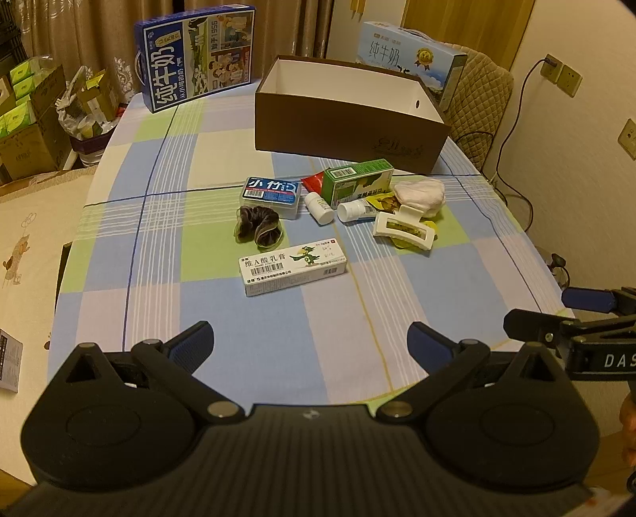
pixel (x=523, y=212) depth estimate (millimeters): 887
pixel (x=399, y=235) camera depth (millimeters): 392
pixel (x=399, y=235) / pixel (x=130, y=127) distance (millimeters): 605
